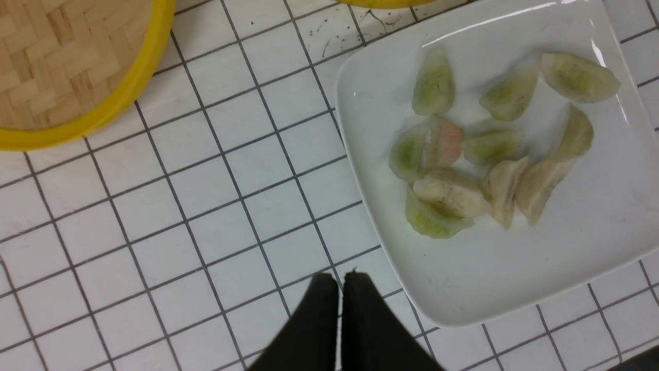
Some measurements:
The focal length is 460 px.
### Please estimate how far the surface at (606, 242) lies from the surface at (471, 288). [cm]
11.7 centimeters.

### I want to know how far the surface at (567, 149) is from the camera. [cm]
37.3 centimeters.

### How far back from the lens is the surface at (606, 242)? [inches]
15.0 inches.

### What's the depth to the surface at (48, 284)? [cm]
36.7 centimeters.

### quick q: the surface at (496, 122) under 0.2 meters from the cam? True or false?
False.

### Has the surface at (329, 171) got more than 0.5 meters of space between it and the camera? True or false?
False.

